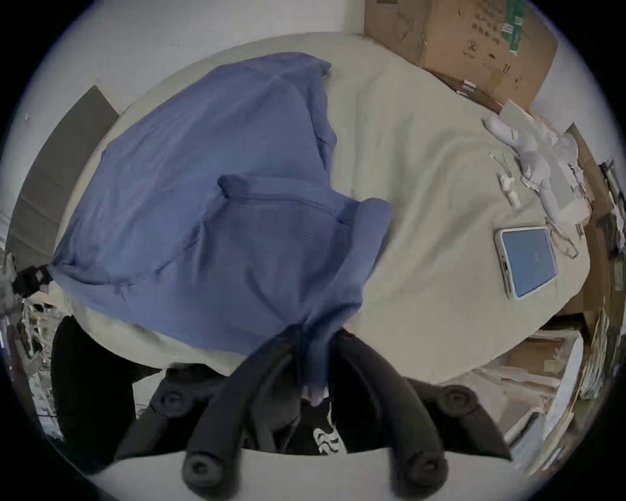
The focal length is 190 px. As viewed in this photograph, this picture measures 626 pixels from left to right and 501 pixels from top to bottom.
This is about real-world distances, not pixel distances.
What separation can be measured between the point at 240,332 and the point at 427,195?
203mm

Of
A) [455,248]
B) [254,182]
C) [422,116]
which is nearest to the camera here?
[455,248]

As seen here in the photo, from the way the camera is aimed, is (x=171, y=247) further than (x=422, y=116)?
No

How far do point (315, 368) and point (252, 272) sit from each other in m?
0.09

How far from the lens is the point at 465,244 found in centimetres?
13.0

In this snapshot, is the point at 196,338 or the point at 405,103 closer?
the point at 196,338

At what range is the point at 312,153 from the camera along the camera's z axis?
0.551ft

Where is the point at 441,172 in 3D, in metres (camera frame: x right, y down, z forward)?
(0.136, -0.083, 0.153)

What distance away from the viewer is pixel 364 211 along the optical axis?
142mm

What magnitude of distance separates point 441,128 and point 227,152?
0.28 metres

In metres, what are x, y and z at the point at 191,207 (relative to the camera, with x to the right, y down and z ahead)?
(-0.128, -0.046, 0.166)

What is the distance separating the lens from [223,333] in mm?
137

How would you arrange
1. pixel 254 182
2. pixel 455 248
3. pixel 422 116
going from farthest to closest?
pixel 422 116
pixel 254 182
pixel 455 248

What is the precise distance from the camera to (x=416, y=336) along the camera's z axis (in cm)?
12.2

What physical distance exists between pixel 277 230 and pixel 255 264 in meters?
0.04

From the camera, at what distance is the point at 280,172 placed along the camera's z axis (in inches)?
6.44

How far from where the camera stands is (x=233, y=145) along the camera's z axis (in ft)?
0.58

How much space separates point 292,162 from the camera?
16.6cm

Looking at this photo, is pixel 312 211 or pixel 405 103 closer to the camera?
pixel 312 211

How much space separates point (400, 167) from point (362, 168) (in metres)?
0.04

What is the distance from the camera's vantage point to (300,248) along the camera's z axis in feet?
0.49

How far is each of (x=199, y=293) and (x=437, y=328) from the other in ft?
0.69

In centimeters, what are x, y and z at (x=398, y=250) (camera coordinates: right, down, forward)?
(6.6, 0.0, 13.3)
